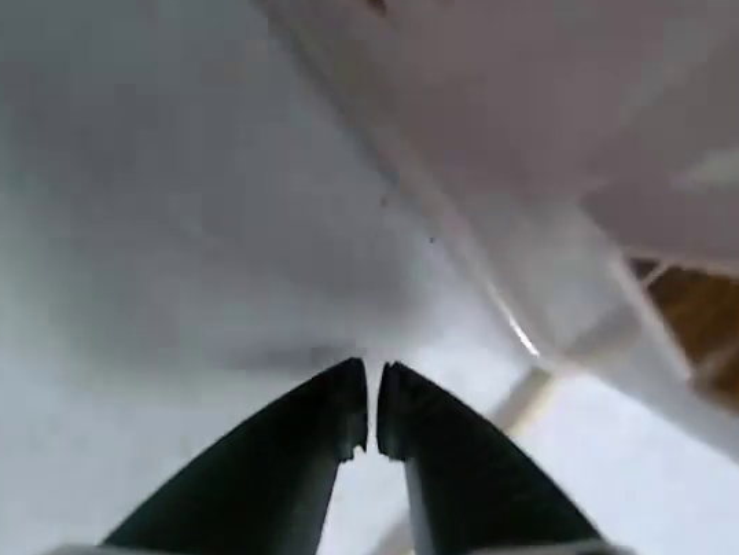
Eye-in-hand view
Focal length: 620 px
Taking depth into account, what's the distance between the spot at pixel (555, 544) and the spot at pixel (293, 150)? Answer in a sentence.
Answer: Taking depth into account, the spot at pixel (555, 544) and the spot at pixel (293, 150) are 89 mm apart.
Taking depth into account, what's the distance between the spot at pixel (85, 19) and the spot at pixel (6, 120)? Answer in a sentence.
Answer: Taking depth into account, the spot at pixel (85, 19) and the spot at pixel (6, 120) are 24 mm apart.
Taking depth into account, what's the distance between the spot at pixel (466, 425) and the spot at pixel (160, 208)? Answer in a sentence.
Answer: Taking depth into account, the spot at pixel (466, 425) and the spot at pixel (160, 208) are 74 mm apart.
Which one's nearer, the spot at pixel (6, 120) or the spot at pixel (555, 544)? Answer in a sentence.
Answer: Comparing how far the spot at pixel (6, 120) and the spot at pixel (555, 544) are from the camera, the nearer is the spot at pixel (555, 544).
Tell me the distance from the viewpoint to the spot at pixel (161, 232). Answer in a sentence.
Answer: The spot at pixel (161, 232) lies at roughly 128 mm from the camera.
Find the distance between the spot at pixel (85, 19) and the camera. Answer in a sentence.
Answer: Along the camera's viewing axis, the spot at pixel (85, 19) is 117 mm out.
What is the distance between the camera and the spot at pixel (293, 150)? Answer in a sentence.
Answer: The distance from the camera to the spot at pixel (293, 150) is 130 mm.
